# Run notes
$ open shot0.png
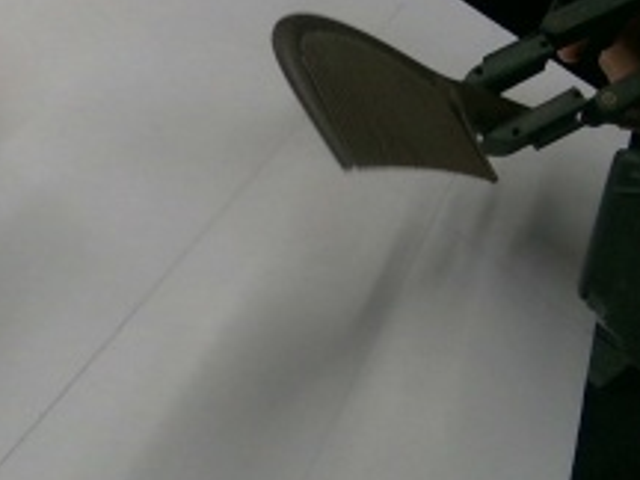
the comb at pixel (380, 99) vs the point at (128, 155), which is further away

The point at (128, 155).

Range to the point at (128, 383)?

Around 0.234 meters.

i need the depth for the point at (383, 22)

Around 0.467 meters.

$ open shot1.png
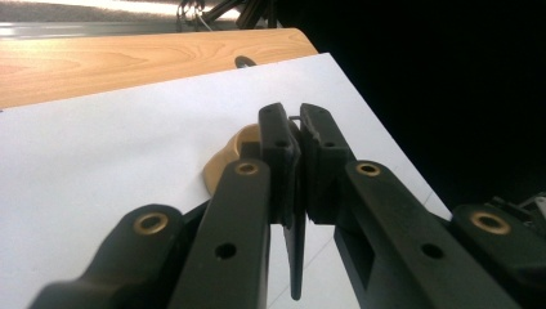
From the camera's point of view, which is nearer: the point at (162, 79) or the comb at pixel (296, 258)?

The comb at pixel (296, 258).

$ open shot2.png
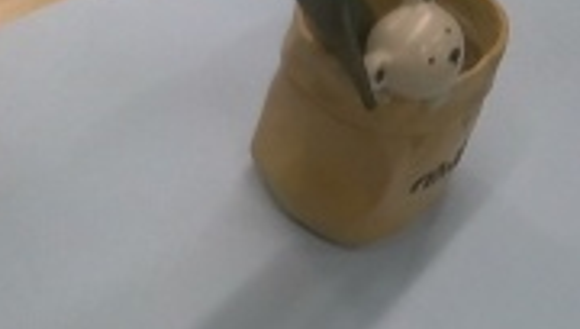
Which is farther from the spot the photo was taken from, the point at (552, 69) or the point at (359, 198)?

The point at (552, 69).

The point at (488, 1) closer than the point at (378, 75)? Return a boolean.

False

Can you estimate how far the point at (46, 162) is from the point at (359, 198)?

Around 0.121 meters.

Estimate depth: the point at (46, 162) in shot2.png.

Around 0.269 meters.

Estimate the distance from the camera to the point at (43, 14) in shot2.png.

Around 0.323 meters.

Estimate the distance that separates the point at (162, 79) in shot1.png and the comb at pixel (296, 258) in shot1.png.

Around 0.360 meters.

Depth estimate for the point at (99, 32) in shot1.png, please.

Around 1.114 meters.

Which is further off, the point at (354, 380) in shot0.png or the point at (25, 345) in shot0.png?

The point at (354, 380) in shot0.png.

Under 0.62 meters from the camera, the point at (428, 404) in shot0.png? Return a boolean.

True

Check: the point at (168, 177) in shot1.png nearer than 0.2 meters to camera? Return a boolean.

False

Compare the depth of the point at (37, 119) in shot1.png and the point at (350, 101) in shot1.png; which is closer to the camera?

The point at (37, 119) in shot1.png.

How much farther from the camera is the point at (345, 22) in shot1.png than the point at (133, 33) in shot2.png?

0.857 meters.

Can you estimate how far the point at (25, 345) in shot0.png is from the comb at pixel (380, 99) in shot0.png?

Around 0.152 meters.

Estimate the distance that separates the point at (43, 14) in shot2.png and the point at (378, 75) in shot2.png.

Around 0.199 meters.

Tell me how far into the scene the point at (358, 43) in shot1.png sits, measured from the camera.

Around 1.162 meters.

